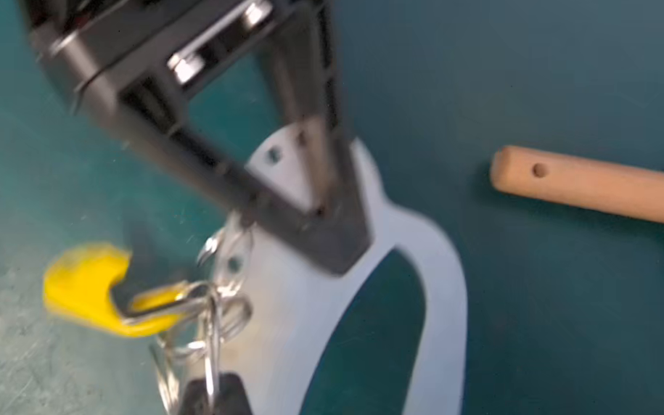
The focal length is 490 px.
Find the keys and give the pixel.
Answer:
[88, 286]

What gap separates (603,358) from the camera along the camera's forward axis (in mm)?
279

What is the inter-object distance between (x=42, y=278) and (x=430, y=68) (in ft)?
0.816

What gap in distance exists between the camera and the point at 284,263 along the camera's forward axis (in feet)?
0.431

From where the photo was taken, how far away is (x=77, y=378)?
0.770 ft

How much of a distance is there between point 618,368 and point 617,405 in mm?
15

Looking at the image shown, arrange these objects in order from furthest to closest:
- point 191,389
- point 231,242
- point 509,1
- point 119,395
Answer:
point 509,1 → point 119,395 → point 231,242 → point 191,389

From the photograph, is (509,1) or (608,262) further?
(509,1)

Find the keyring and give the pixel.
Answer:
[214, 314]

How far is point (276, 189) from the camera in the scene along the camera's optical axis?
122 millimetres

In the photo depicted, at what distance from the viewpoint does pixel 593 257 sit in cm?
29.1

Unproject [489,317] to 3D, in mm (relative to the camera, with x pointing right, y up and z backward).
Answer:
(71, -47, -275)

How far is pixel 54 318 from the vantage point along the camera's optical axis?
23.9cm

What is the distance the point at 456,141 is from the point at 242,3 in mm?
217

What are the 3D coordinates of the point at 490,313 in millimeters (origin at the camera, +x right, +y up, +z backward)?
(72, -45, -275)

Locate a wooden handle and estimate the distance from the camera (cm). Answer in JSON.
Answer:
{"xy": [599, 185], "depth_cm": 27.9}

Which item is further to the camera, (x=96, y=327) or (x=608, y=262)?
(x=608, y=262)

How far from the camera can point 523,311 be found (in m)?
0.279

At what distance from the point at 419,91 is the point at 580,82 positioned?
0.090 m

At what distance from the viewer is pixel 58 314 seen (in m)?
0.239
